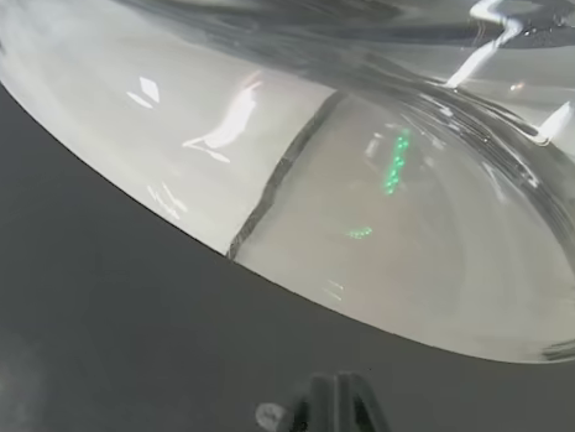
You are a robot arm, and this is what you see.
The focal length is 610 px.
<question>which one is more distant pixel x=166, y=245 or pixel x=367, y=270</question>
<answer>pixel x=367, y=270</answer>
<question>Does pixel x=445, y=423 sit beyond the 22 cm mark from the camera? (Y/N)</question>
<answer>N.</answer>
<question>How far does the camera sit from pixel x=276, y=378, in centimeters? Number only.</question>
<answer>12.1</answer>
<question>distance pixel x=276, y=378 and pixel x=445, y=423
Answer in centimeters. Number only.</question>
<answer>4.2</answer>
